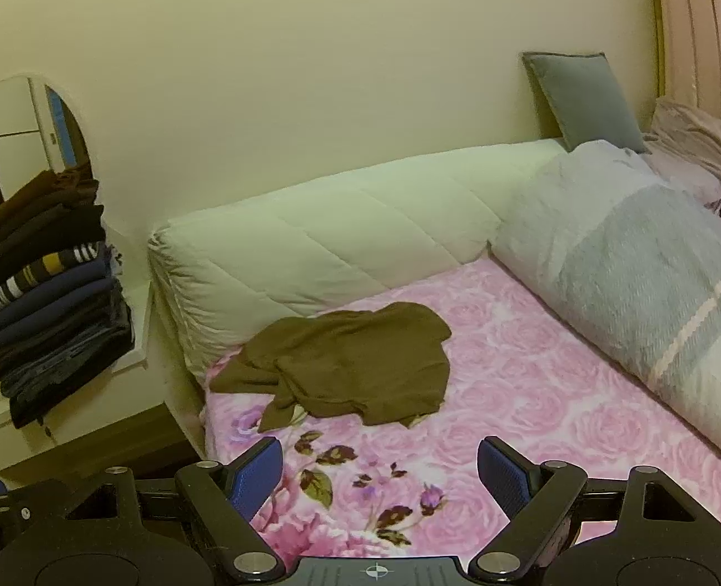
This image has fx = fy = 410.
Looking through the camera, the surface at [501, 354] is about 77.7 cm away.
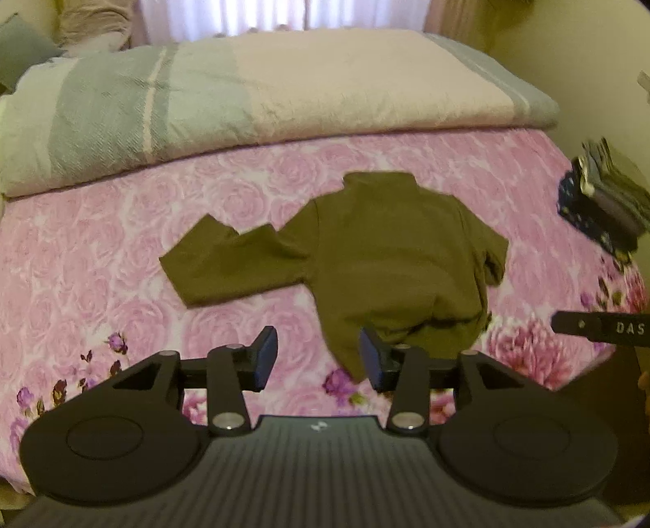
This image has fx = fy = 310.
Looking through the camera, the surface at [252, 92] is about 70.1 cm away.
